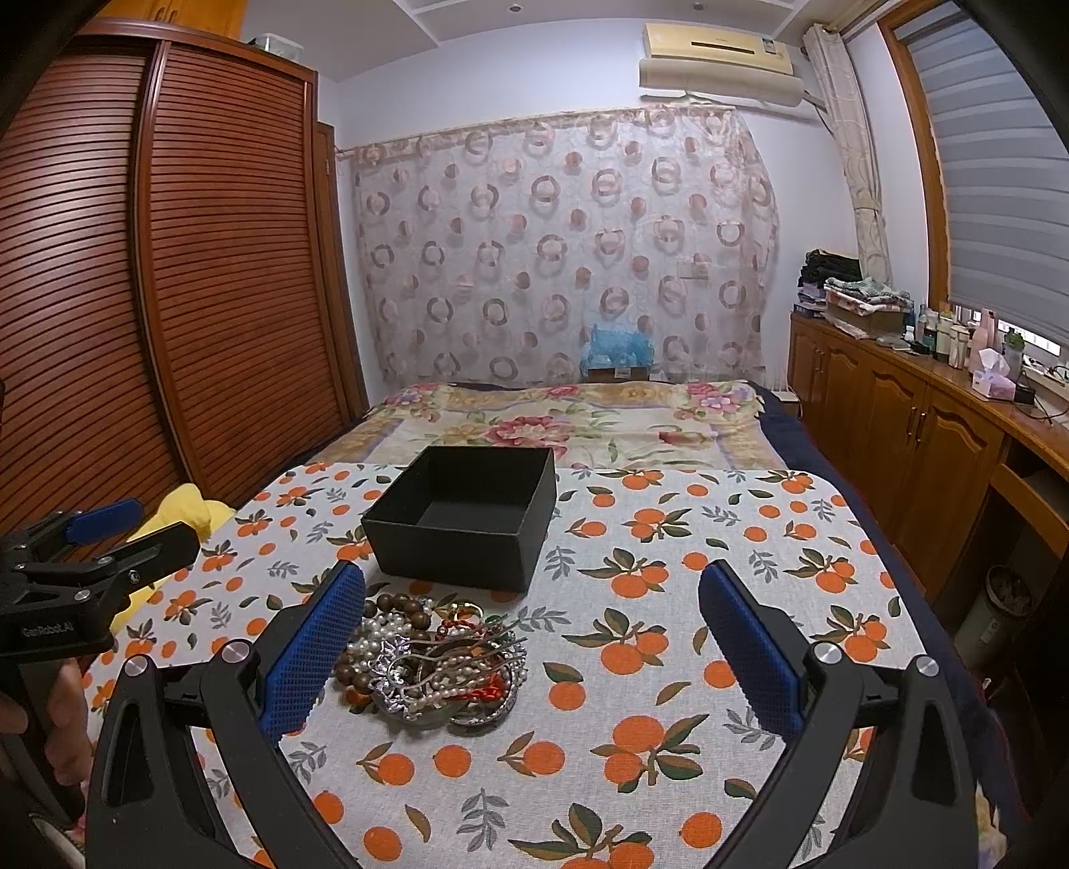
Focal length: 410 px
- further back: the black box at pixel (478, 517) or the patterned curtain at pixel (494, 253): The patterned curtain
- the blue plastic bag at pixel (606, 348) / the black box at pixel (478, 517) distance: 1845mm
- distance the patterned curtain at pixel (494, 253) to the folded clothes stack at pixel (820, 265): 1683mm
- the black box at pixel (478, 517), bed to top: 56mm
